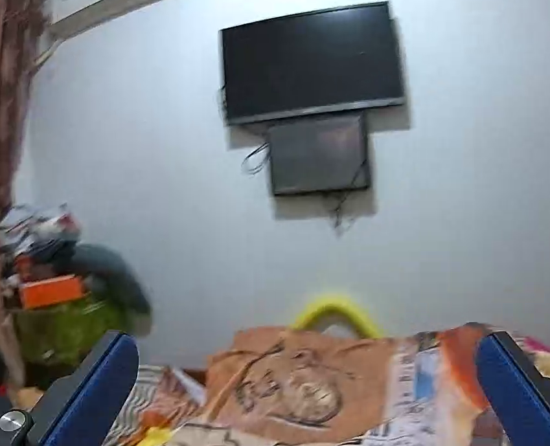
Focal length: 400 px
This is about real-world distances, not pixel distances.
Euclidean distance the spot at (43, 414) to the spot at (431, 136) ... 158 cm.
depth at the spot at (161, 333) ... 190 cm.
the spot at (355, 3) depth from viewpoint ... 149 cm.
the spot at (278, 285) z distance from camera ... 170 cm.
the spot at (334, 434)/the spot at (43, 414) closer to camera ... The spot at (43, 414).
